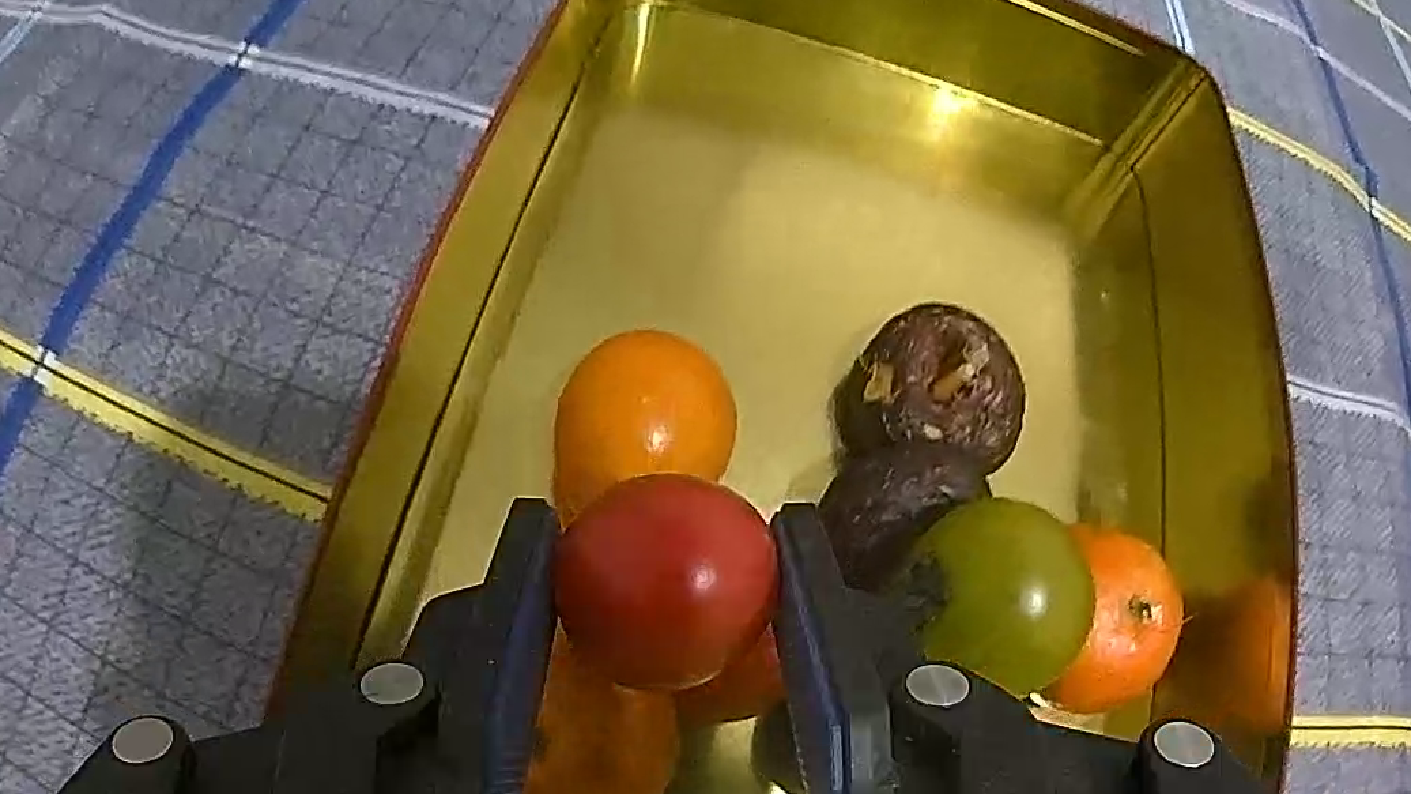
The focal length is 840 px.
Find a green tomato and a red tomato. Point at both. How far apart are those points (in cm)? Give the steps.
Green tomato: pixel (999, 586), depth ≈ 12.0 cm
Red tomato: pixel (667, 567), depth ≈ 10.2 cm
Difference in the image plane ≈ 5.4 cm
Depth difference = 12.0 - 10.2 = 1.8 cm
Straight-line distance = sqrt(difference in the image plane^2 + depth difference^2) = sqrt(5.4^2 + 1.8^2) = 5.7 cm
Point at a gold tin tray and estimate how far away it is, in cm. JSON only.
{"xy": [780, 124], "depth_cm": 22.6}
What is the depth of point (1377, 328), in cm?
22.4
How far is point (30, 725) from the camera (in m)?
0.126
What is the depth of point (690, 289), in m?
0.198
